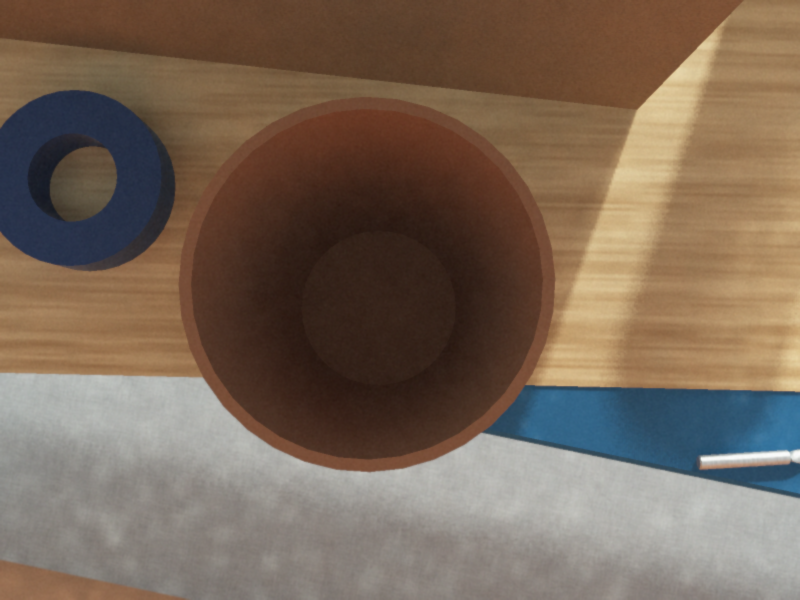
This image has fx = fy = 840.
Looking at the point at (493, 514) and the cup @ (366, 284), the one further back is the point at (493, 514).
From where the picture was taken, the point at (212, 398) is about 1019 millimeters away.
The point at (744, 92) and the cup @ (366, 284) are 163 millimeters apart.
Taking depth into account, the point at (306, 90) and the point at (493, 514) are 782 millimeters apart.
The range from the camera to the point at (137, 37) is 304 millimeters.
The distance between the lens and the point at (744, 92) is 321 millimeters.
